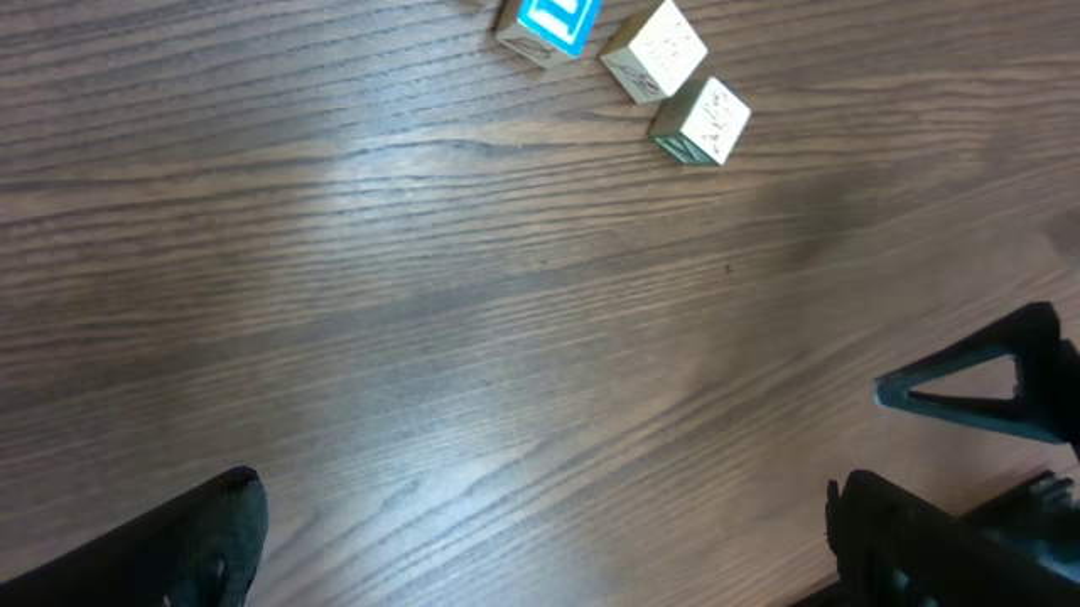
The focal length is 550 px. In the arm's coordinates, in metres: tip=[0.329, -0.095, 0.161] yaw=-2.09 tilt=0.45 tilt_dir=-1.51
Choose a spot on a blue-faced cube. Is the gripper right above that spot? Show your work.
Blue-faced cube: pixel (545, 26)
Going straight down, the gripper lands at: (398, 302)
Offset right in the image ≈ 0.058 m
Offset up in the image ≈ 0.115 m
Image right, in the arm's axes = (cos(yaw), sin(yaw)) = (cos(-2.09), sin(-2.09)) = (-0.496, -0.868)
Image up, in the arm's axes = (-sin(yaw), cos(yaw)) = (0.868, -0.496)
Move = offset right × image right + offset up × image up = 0.058 × (-0.496, -0.868) + 0.115 × (0.868, -0.496) = (0.071, -0.107) m
Goal = tip + move = (0.329, -0.095) + (0.071, -0.107) = (0.400, -0.202) m
Distance to move = √(0.071² + (-0.107)²) = 0.128 m
Lined up (within 0.02 m)? 0.128 ≥ 0.02, so no
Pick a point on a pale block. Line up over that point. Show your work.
Pale block: pixel (653, 53)
Going straight down, the gripper lands at: (398, 302)
Offset right in the image ≈ 0.109 m
Offset up in the image ≈ 0.110 m
Image right, in the arm's axes = (cos(yaw), sin(yaw)) = (cos(-2.09), sin(-2.09)) = (-0.496, -0.868)
Image up, in the arm's axes = (-sin(yaw), cos(yaw)) = (0.868, -0.496)
Move = offset right × image right + offset up × image up = 0.109 × (-0.496, -0.868) + 0.110 × (0.868, -0.496) = (0.041, -0.149) m
Goal = tip + move = (0.329, -0.095) + (0.041, -0.149) = (0.370, -0.244) m
Distance to move = √(0.041² + (-0.149)²) = 0.155 m
Lined up to begin with (within 0.02 m)? 0.155 ≥ 0.02, so no
